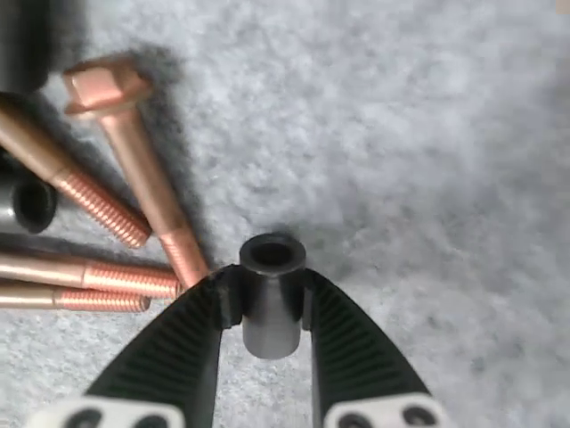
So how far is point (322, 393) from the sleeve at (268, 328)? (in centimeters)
3.6
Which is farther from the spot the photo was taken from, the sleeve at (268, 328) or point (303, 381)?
point (303, 381)
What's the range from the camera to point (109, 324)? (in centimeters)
15.1
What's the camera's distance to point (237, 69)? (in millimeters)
96
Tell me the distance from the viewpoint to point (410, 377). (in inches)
3.3
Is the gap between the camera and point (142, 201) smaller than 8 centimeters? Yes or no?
No.
